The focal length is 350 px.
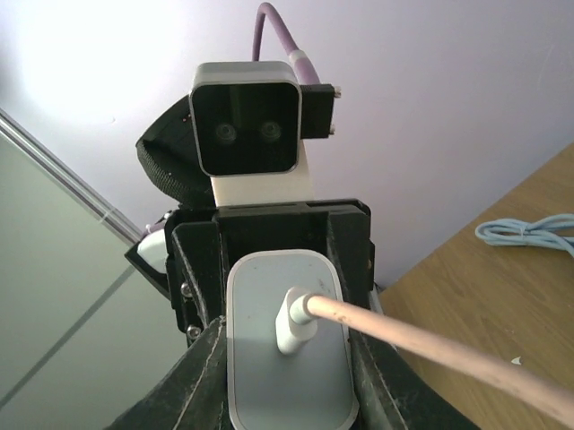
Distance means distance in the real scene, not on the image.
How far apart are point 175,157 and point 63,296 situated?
77.4 cm

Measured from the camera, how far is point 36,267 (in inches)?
30.81

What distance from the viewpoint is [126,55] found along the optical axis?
611 millimetres

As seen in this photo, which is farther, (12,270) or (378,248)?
(12,270)

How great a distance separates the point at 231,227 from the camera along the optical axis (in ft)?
0.502

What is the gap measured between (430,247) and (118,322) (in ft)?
2.393

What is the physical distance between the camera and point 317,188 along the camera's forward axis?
0.691 metres

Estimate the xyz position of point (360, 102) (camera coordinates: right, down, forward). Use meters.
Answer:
(0.130, -0.207, 0.635)

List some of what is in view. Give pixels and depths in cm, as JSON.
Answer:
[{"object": "charger", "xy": [287, 385], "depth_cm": 7.5}, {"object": "plug", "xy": [291, 327], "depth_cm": 7.2}]

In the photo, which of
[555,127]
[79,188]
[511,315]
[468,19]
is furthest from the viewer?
[79,188]

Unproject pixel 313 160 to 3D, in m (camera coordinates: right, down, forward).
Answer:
(0.048, -0.107, 0.673)

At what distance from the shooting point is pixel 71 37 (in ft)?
1.979

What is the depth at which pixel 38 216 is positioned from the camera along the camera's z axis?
0.739 m

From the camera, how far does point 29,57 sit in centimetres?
61.8

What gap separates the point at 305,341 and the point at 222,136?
0.100 metres

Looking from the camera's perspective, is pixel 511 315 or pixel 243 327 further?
pixel 511 315

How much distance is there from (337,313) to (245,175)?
0.109 meters

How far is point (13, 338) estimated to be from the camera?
2.796 feet
